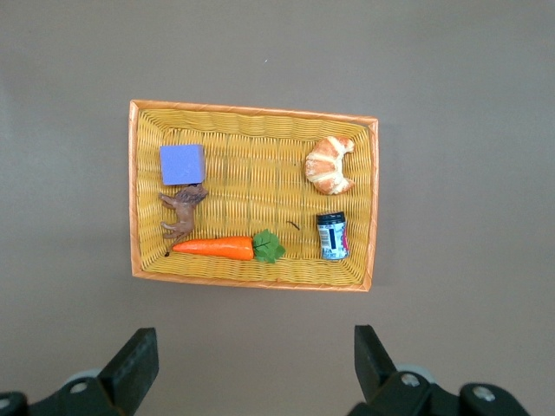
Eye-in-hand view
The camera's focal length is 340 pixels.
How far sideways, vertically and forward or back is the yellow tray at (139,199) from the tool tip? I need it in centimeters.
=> 20.6 cm left / 3.3 cm up / 36.9 cm forward.
